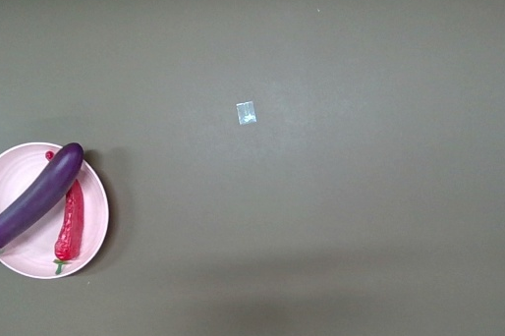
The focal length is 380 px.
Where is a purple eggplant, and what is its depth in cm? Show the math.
Position in the image: (49, 188)
Opposite edges: (14, 202), (34, 222)
Size in pixels = √((34 - 14)² + (222 - 202)²) = 28 px
Actual size ≈ 3.6 cm
Distance = focal length · actual size / size in pixels = 380 · 3.6 / 28 = 48.9 cm
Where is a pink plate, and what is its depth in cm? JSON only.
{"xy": [29, 254], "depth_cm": 57.4}
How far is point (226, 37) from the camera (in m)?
0.535
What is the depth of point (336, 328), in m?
0.564
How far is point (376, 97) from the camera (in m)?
0.532
